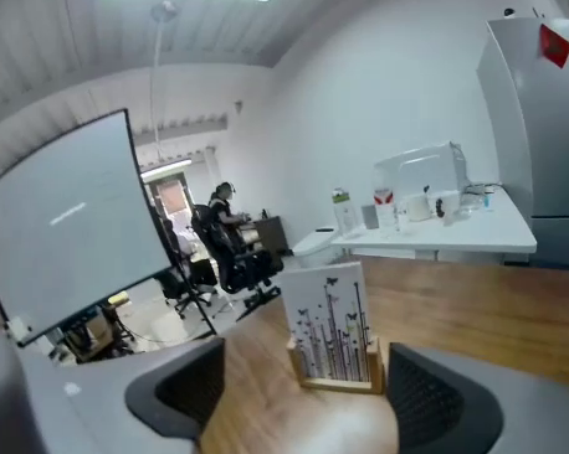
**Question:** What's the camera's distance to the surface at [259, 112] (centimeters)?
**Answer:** 279.6 cm

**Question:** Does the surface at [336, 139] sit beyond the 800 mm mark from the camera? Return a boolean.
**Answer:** true

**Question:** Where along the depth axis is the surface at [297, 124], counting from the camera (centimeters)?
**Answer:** 223.8 cm

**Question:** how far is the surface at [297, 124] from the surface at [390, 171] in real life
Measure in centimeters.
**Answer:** 184.2 cm

